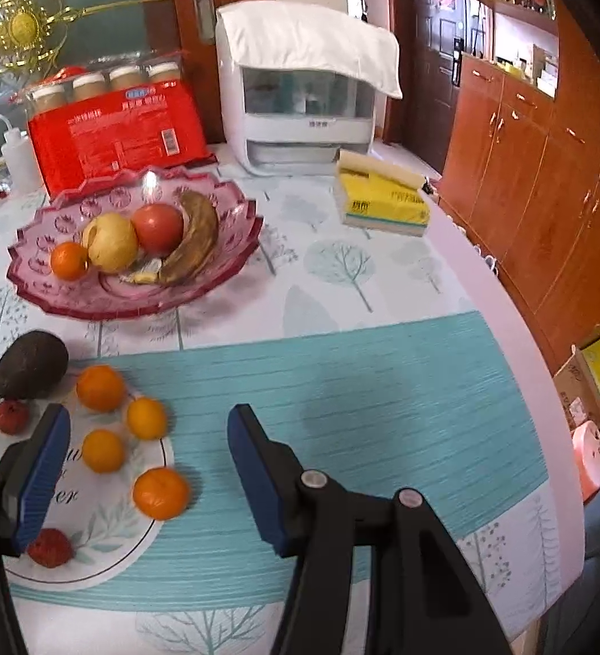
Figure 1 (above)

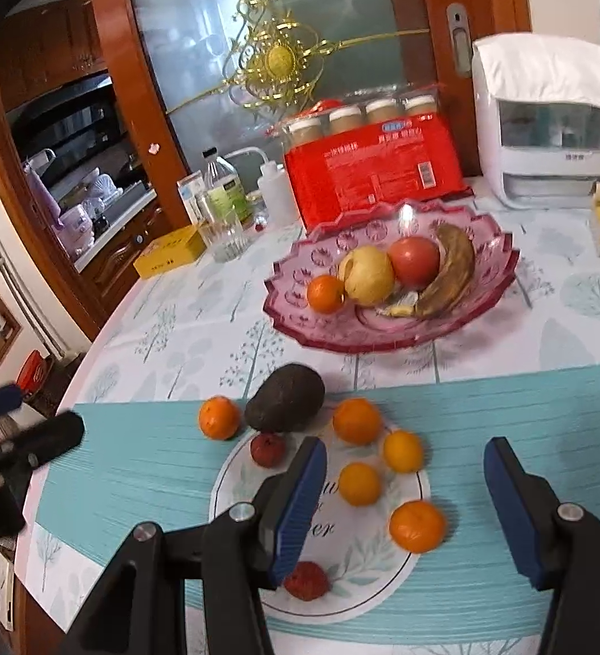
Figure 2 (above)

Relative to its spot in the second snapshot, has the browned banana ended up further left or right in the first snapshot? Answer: left
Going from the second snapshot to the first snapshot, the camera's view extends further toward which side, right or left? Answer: right
